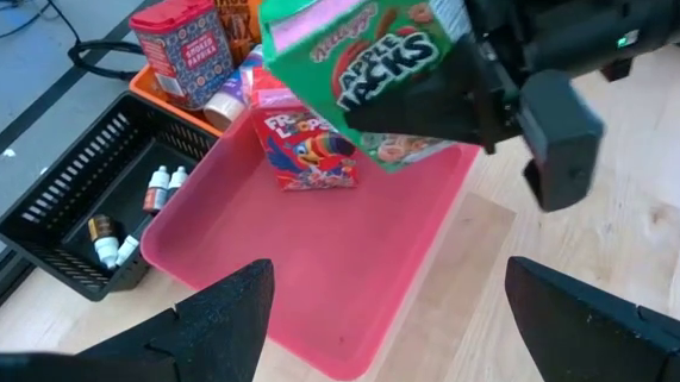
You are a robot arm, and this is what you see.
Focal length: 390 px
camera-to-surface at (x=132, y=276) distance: 30.9 cm
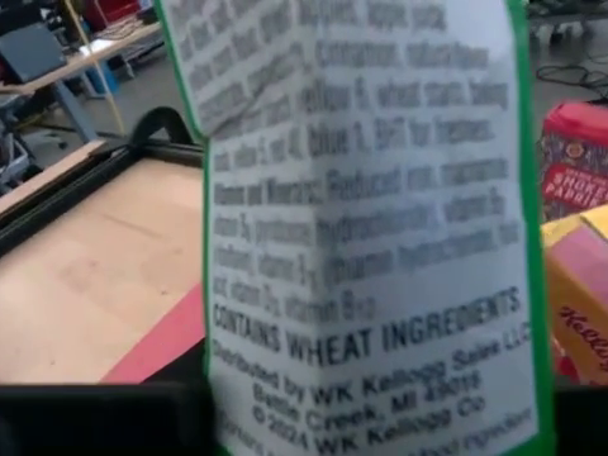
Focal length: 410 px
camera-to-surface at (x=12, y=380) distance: 31.1 cm
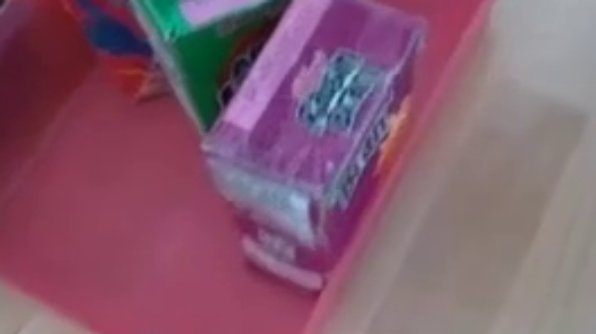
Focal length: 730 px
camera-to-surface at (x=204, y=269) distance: 33.4 cm
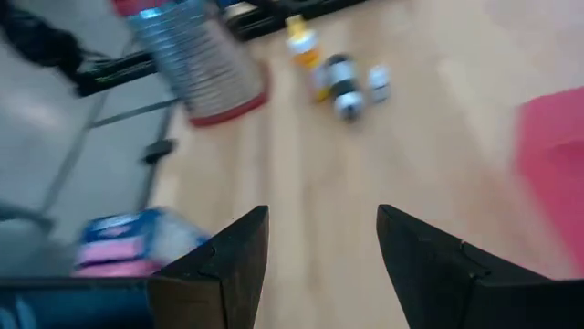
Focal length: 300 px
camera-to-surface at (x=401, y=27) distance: 45.3 cm
